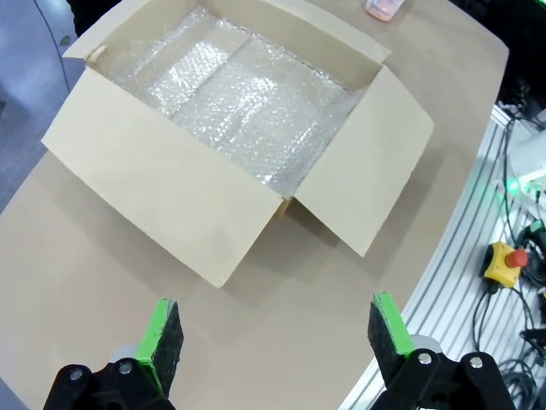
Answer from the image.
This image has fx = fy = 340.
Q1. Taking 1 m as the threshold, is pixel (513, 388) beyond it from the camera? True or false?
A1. False.

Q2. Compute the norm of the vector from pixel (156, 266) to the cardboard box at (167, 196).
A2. Roughly 0.117 m.

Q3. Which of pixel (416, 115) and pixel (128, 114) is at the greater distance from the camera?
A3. Pixel (416, 115).

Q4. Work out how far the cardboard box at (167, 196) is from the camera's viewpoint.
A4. Roughly 0.390 m.

